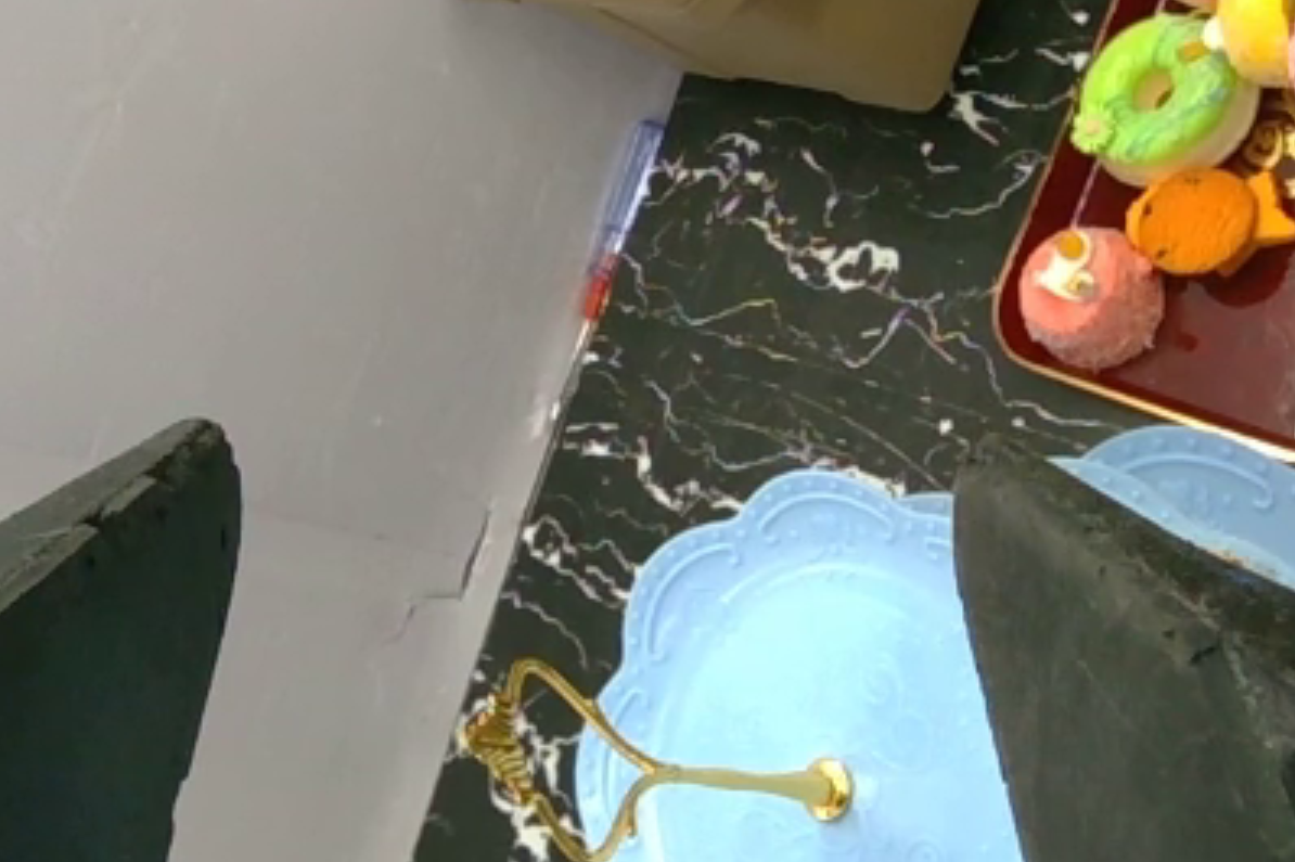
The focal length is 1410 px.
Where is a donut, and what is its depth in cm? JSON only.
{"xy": [1169, 105], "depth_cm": 53.2}
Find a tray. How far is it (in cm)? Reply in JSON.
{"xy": [1293, 343], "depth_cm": 50.1}
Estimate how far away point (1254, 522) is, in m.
0.49
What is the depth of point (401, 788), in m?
0.81
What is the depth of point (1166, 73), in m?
0.54
